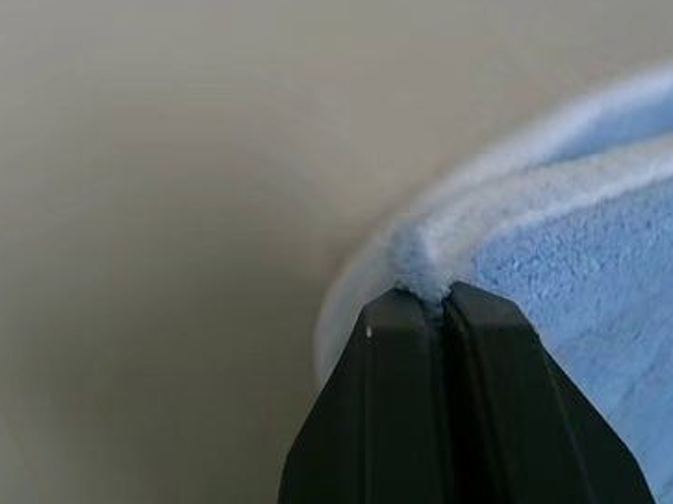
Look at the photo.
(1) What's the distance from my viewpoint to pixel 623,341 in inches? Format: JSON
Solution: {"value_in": 4.4}
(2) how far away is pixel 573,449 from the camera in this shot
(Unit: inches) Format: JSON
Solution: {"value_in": 2.5}
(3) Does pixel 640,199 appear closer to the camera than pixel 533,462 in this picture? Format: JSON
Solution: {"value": false}
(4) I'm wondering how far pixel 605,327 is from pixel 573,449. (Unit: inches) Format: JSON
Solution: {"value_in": 2.0}
